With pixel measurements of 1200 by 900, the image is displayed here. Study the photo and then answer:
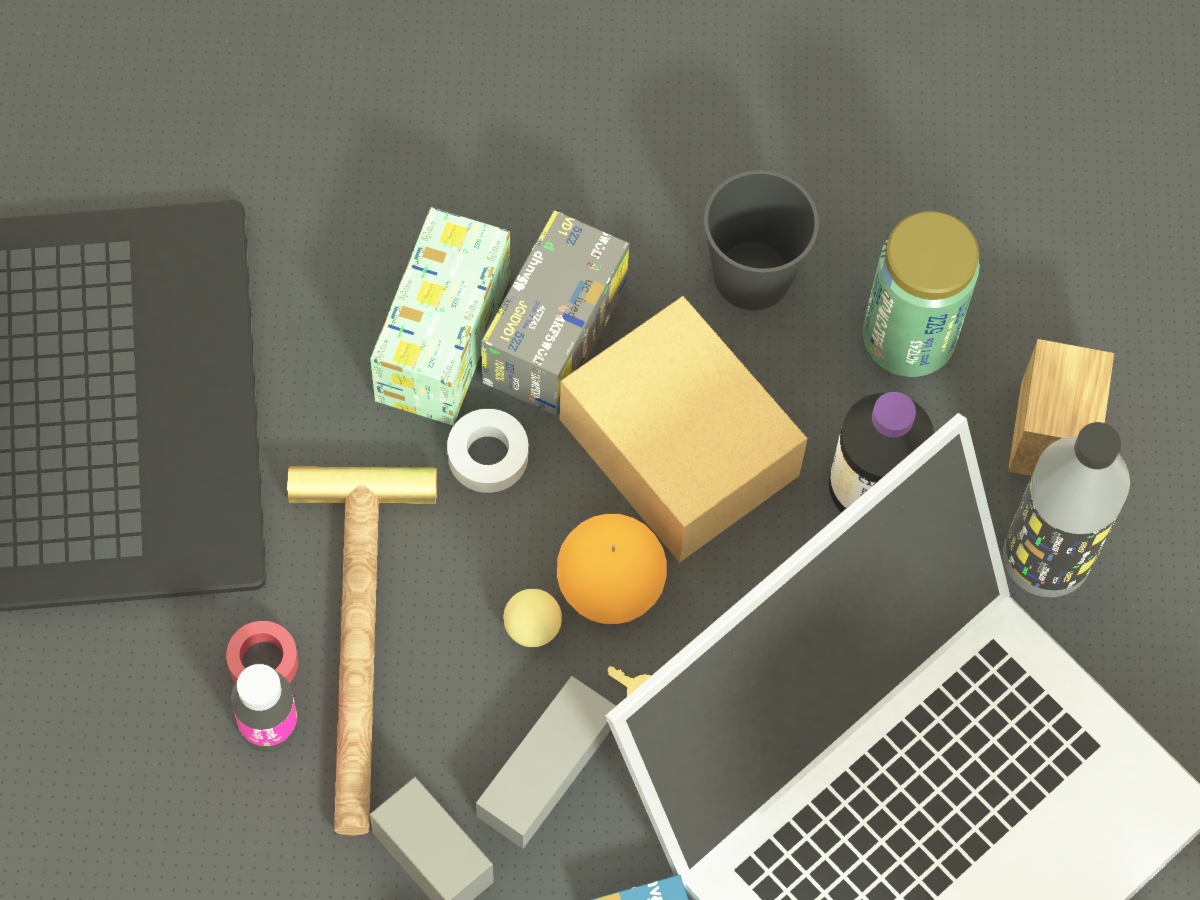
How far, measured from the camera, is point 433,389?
2.182 metres

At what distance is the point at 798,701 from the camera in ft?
6.774

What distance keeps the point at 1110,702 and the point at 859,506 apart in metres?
0.284

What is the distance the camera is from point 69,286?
2.258 meters

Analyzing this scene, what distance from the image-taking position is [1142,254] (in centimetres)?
230.6

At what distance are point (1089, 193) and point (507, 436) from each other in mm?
511

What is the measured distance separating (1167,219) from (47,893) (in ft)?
3.304

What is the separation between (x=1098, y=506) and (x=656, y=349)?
355mm

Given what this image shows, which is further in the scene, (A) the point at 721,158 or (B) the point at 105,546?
(A) the point at 721,158

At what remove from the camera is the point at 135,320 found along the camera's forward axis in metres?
2.248

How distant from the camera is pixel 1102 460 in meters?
2.000

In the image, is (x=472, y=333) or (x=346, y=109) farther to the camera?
(x=346, y=109)

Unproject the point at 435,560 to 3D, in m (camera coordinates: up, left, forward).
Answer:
(-0.083, 0.123, 2.189)

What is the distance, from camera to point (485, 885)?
2.081 metres

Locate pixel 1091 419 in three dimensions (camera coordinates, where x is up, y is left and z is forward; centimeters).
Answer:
(2.3, -36.3, 216.3)

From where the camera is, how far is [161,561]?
85.46 inches
